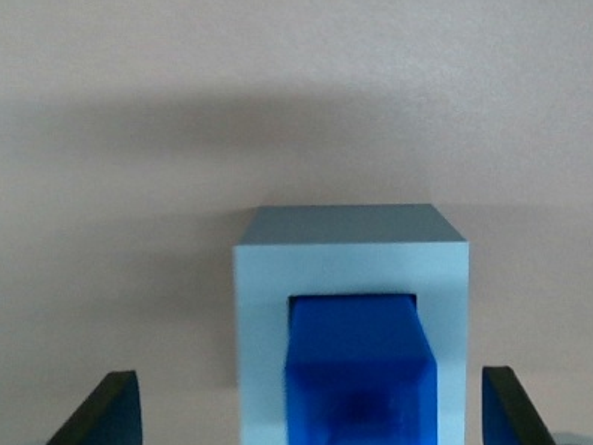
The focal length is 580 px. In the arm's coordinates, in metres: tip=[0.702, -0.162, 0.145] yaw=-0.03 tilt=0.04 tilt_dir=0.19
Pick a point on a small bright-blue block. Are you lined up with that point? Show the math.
Small bright-blue block: at (361, 366)
Going straight down, the gripper lands at: (321, 282)
Error right in the image: about 0.013 m
Error up in the image: about -0.010 m
Image right, in the arm's axes = (cos(yaw), sin(yaw)) = (cos(-0.03), sin(-0.03)) = (1.000, -0.030)
Image up, in the arm's axes = (-sin(yaw), cos(yaw)) = (0.030, 1.000)
Move = error right * image right + error up * image up = 0.013 * (1.000, -0.030) + (-0.010) * (0.030, 1.000) = (0.013, -0.010) m
Target = tip + move = (0.702, -0.162) + (0.013, -0.010) = (0.715, -0.172) m
Distance to move = sqrt(0.013^2 + (-0.010)^2) = 0.016 m
Lined up (within 0.02 m)? 0.016 < 0.02, so yes
